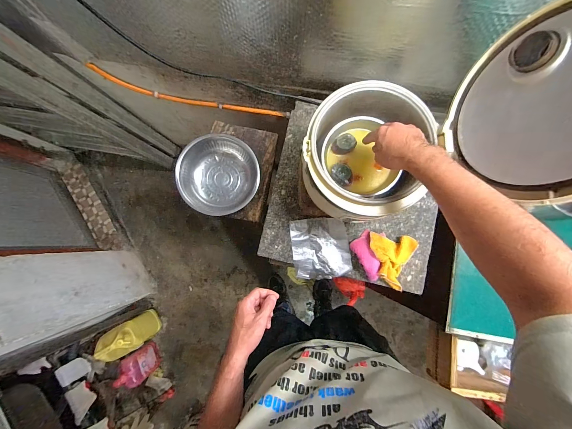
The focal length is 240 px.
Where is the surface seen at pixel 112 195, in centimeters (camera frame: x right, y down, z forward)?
(-104.9, -11.8, 146.5)

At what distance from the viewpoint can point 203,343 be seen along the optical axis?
1.41 m

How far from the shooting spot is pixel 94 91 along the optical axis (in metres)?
0.89

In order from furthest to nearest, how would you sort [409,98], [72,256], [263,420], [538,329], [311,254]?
1. [72,256]
2. [311,254]
3. [409,98]
4. [263,420]
5. [538,329]

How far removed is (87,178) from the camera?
1.41m

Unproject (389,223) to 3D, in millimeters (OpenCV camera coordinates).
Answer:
(283, 25, 659)

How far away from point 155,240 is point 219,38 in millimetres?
1228

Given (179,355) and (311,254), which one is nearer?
(311,254)

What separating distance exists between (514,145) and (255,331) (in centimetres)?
52.6

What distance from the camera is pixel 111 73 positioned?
79.0cm

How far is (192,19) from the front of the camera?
0.55 meters

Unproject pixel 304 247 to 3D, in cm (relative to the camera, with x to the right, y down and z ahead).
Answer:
(5.0, 8.9, 65.6)

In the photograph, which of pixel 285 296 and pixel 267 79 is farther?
pixel 285 296

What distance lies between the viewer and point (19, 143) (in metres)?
1.19

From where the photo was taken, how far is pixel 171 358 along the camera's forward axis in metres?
1.40

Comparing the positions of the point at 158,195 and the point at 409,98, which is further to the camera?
the point at 158,195

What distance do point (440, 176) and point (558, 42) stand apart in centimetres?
23.2

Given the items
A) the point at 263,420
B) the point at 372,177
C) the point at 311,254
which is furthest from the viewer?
the point at 311,254

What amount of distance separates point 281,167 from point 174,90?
0.51 m

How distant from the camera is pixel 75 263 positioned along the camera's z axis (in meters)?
0.97

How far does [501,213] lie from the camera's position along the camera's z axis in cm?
28.0

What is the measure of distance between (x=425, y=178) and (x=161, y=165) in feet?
4.59

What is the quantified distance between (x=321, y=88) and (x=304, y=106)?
0.259 ft
